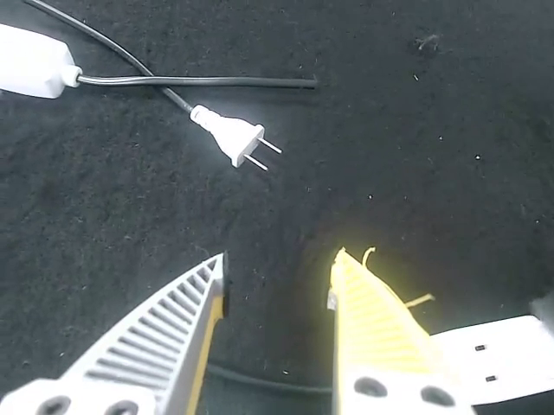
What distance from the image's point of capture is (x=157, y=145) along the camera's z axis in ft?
0.73

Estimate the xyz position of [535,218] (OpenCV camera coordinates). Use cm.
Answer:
(14.5, 1.0, 21.3)

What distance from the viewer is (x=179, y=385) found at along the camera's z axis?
82 mm

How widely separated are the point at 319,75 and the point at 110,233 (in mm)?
157

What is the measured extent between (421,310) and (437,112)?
123 millimetres

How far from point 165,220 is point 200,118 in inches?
2.55

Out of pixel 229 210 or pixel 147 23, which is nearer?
pixel 229 210

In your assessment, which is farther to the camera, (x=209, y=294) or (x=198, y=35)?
(x=198, y=35)

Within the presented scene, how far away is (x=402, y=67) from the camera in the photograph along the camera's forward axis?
25.8 centimetres

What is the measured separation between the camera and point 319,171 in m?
0.22

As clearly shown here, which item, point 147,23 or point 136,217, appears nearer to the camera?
point 136,217

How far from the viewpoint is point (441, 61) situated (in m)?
0.26

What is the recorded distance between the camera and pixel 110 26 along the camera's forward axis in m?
0.26

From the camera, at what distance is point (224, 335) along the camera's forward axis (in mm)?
179

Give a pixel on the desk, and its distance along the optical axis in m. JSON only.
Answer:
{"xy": [415, 156], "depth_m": 0.227}

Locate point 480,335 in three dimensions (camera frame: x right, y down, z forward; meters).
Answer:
(0.092, 0.058, 0.170)

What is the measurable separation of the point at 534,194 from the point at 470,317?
3.33 inches

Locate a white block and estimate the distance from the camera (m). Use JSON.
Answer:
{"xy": [30, 63], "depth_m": 0.214}

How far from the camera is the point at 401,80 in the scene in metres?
0.25
